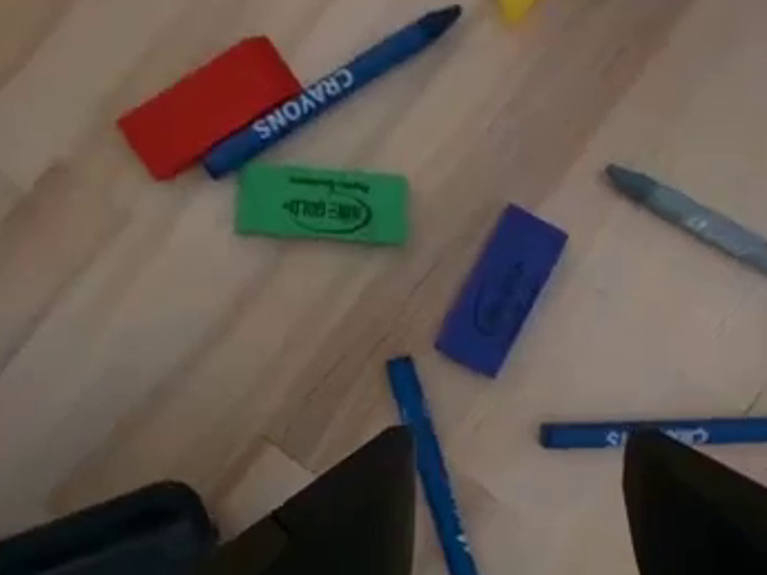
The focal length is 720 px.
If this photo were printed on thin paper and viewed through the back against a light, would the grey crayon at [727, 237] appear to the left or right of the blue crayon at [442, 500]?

left

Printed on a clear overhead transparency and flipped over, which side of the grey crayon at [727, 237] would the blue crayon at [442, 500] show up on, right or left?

right

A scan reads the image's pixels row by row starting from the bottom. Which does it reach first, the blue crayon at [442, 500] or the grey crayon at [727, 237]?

the blue crayon

